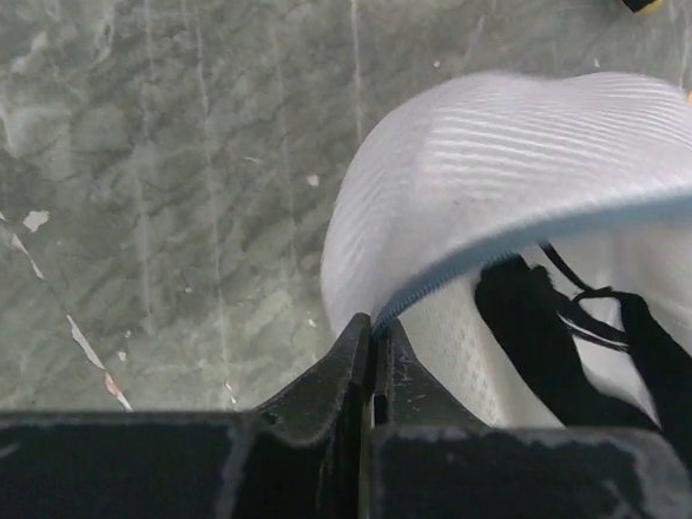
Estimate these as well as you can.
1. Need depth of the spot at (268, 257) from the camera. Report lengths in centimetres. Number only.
23.8
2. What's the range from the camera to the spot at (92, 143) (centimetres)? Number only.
20.9
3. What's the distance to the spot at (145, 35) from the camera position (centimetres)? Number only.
21.5
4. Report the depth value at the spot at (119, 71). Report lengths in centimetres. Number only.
21.2
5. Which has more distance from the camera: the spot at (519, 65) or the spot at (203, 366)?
spot at (519, 65)
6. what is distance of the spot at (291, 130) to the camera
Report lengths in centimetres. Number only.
24.1
